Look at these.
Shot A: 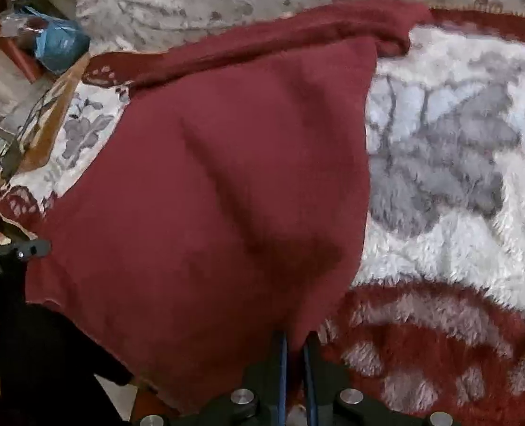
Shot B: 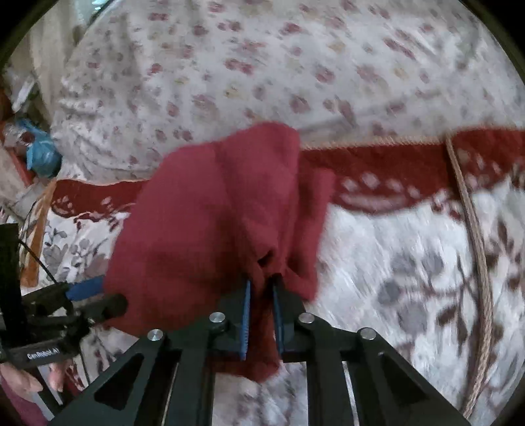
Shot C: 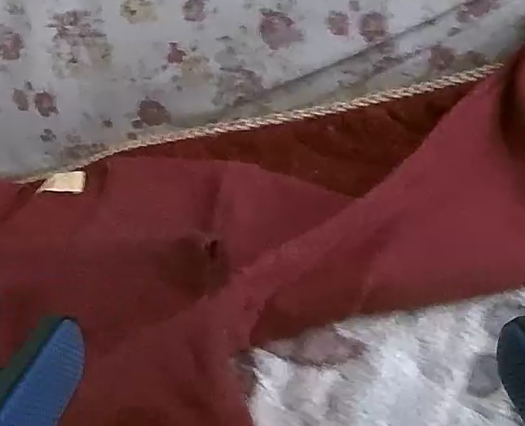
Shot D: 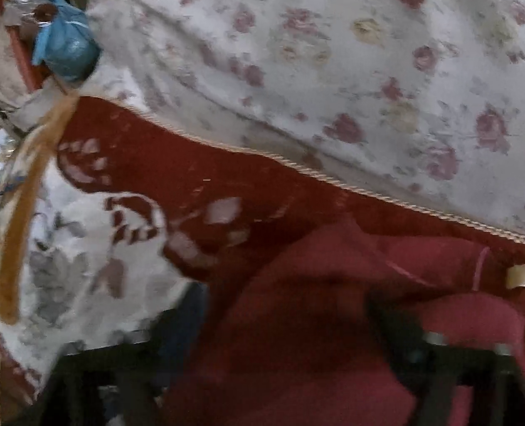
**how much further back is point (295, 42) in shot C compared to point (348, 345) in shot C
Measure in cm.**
10.5 cm

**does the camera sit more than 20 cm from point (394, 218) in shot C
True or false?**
true

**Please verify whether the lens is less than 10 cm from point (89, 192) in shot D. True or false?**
false

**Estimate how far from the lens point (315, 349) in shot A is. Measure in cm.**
9.9 cm

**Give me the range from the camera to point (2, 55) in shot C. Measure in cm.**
36.2 cm

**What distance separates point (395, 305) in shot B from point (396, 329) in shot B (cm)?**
1.9 cm

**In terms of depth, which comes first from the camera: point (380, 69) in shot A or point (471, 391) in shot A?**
point (471, 391) in shot A

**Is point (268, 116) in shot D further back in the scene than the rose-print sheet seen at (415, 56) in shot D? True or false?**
true

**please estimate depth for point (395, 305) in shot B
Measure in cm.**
12.1 cm

